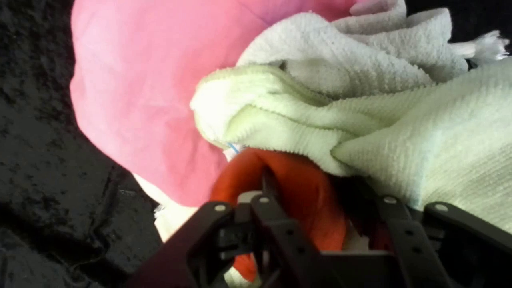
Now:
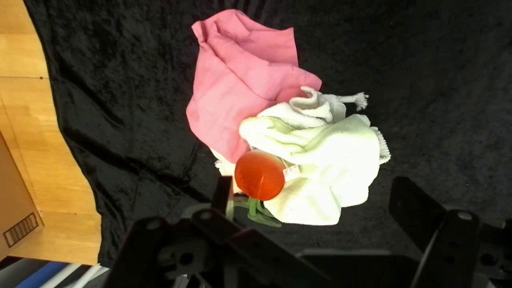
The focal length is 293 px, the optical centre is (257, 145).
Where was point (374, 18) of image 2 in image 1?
out of view
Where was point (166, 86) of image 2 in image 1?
[53, 46]
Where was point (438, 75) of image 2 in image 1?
out of view
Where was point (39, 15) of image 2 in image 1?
out of view
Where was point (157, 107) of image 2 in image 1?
[37, 92]
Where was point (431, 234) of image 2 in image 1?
on the gripper
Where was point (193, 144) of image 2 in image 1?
[108, 170]
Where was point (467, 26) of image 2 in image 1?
out of view
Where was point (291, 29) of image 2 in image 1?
out of view
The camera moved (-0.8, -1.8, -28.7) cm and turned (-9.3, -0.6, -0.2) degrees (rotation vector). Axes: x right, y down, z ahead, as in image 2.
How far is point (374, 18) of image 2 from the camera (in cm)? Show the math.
Match in image 1: out of view, so can't triangulate
Estimated depth: about 43.8 cm
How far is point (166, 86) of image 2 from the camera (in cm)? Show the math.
Match in image 1: (53, 46)
Lens distortion: small
With the camera's turn undone = (53, 46) rotated by (9.3, 0.6, 0.2) degrees = (43, -10)
Parallax in x = 43 - 166 = -123 px
Pixels from centre = 43 - 257 = -214 px
Depth = (focal length * move right - pixels from centre * move ahead) / parallax = (293 * (-0.8) - (-214) * (-28.7)) / (-123) = (-234.4 - 6141.8) / (-123) = -6376.2 / (-123) = 51.8 cm
